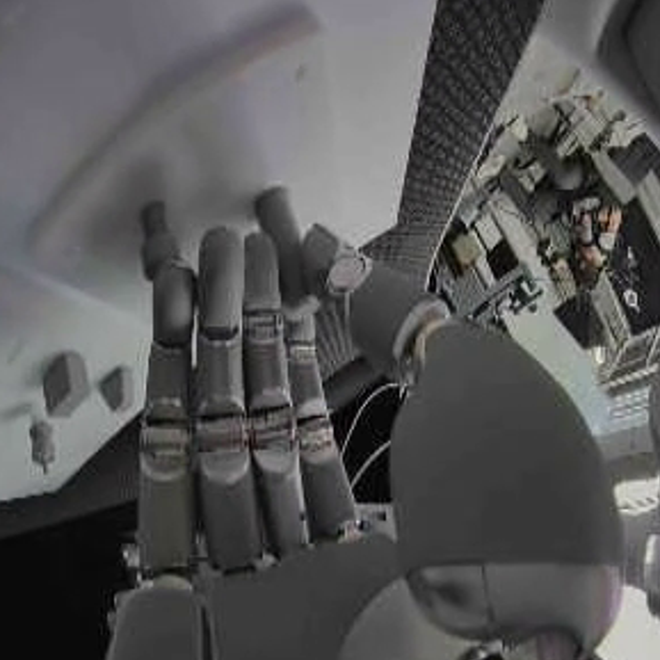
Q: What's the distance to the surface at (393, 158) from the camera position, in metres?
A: 0.161 metres
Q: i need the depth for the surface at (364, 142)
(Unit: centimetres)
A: 13.7 centimetres
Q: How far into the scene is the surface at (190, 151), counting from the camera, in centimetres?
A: 9.0 centimetres
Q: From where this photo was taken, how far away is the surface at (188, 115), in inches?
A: 3.1 inches
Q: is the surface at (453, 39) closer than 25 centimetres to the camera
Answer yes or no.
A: yes
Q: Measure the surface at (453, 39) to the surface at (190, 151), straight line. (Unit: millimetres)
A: 119 millimetres
